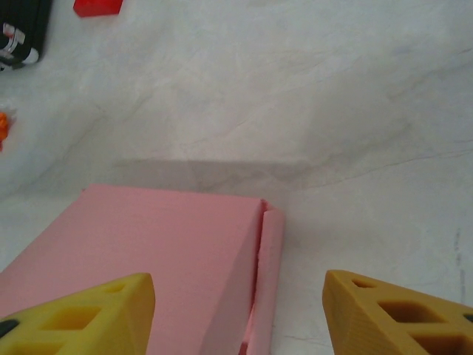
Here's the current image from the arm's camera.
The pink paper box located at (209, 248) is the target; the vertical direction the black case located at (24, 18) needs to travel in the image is down.
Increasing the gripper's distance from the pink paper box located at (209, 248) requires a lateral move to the right.
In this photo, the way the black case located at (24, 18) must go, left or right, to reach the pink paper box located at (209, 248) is right.
